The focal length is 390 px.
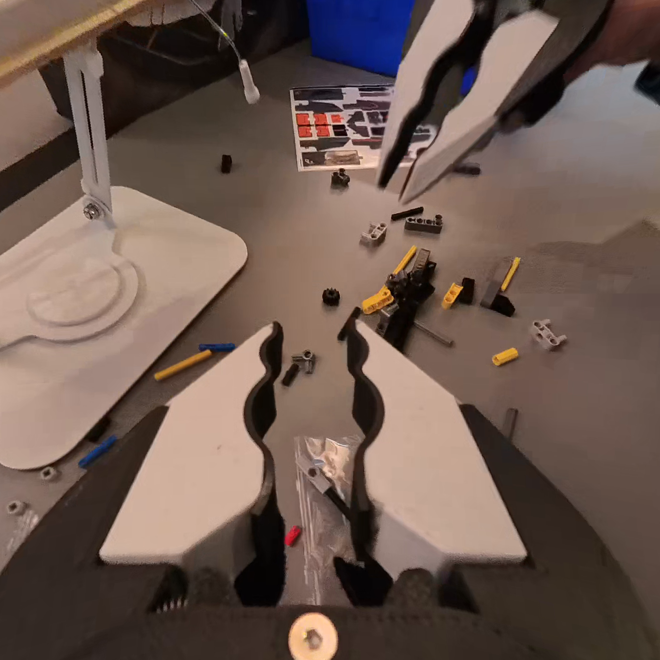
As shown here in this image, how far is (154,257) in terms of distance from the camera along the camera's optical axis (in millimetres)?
315

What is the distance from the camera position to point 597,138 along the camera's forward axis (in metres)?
0.450

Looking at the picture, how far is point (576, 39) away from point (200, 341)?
0.844 feet

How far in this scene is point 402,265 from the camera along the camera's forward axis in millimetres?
322

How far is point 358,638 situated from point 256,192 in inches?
14.72

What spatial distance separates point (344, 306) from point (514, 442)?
0.481ft

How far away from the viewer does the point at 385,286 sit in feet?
0.982

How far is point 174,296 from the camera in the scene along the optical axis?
0.293 metres

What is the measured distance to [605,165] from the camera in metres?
0.422

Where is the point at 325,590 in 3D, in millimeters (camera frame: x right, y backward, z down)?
(-3, -189, 133)

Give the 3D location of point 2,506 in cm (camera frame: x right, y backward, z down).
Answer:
(-18.2, -20.3, 9.8)

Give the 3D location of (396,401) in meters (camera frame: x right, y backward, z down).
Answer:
(0.016, -0.095, 0.018)

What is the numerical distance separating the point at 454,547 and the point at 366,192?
0.358 meters

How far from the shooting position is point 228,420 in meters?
0.087

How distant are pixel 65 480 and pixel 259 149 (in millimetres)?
343

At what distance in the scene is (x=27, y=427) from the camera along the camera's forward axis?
227 millimetres

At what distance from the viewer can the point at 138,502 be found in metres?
0.067
